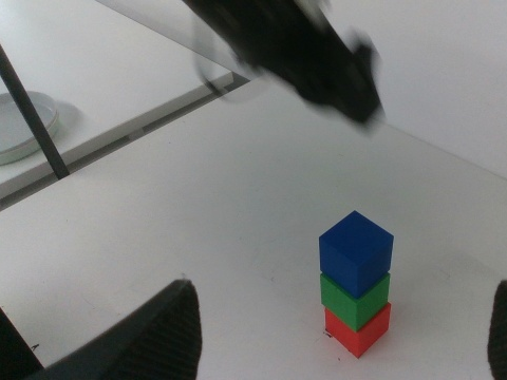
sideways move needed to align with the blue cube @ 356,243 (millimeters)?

26 millimeters to the right

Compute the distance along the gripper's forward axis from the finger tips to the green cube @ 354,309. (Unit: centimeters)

28.3 centimeters

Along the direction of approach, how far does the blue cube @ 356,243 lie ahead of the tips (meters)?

0.281 meters

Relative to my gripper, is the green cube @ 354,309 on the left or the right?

Right

